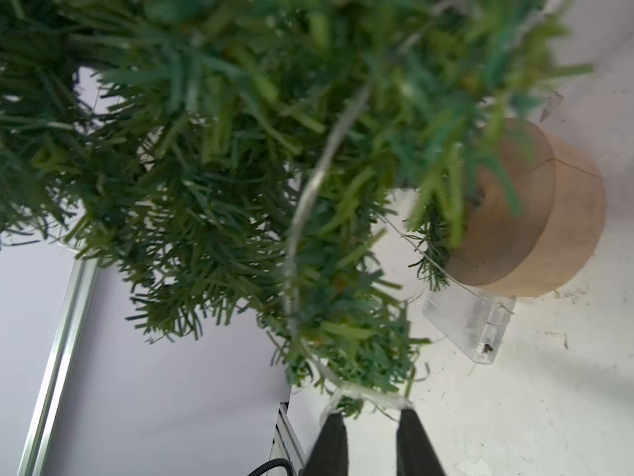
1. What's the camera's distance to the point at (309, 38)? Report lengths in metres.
0.065m.
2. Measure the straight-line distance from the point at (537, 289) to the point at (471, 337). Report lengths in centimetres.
6.1cm.
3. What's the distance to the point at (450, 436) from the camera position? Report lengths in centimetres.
25.6cm.
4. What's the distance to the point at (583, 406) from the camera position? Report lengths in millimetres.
165mm.
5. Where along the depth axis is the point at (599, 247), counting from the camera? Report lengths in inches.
6.8in.
